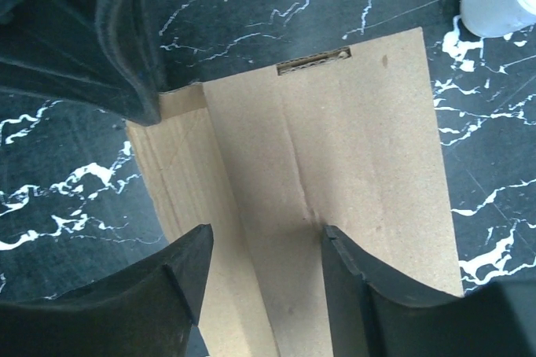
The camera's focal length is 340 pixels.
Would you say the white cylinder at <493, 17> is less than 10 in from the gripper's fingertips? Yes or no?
yes
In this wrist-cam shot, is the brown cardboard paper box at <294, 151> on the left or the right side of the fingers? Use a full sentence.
For alignment with the brown cardboard paper box at <294, 151>, the direction of travel is right.
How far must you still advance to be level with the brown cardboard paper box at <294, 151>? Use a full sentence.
Looking down the gripper's axis, the fingertips are behind the brown cardboard paper box at <294, 151> by 0.7 in.
